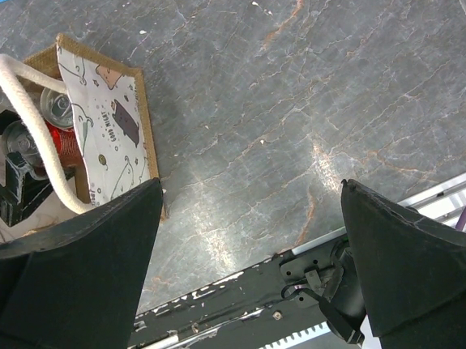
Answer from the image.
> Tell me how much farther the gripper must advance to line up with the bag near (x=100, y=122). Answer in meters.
Looks like 0.152 meters.
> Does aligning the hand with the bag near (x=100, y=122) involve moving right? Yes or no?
No.
